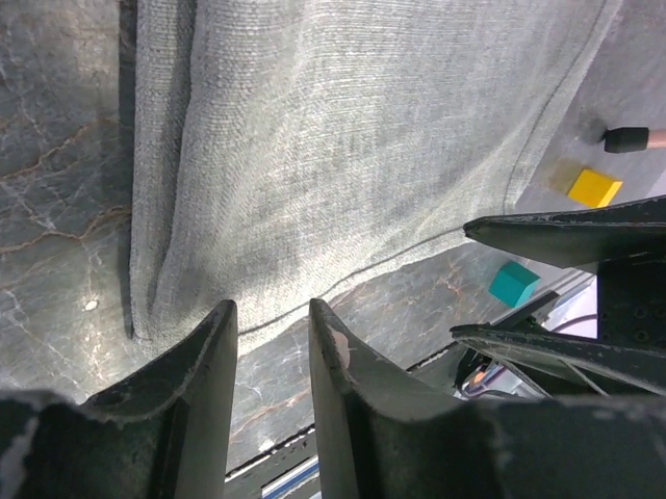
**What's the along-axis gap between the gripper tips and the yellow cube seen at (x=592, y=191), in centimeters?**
18.7 centimeters.

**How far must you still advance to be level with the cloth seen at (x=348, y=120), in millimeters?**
54 millimeters more.

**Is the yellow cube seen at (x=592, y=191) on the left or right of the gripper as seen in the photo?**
Right, that's it.

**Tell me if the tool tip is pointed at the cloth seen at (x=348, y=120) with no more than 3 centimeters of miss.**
no

